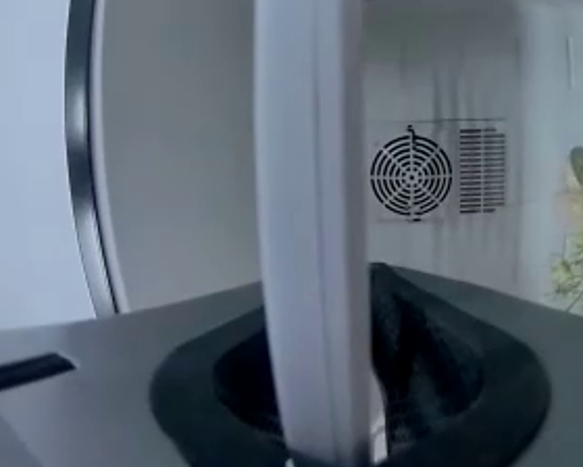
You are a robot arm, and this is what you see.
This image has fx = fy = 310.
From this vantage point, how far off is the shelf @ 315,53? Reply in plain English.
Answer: By my estimate, the shelf @ 315,53 is 53 millimeters from the camera.
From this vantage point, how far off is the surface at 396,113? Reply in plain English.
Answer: By my estimate, the surface at 396,113 is 281 millimeters from the camera.
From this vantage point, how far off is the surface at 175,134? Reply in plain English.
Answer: By my estimate, the surface at 175,134 is 171 millimeters from the camera.
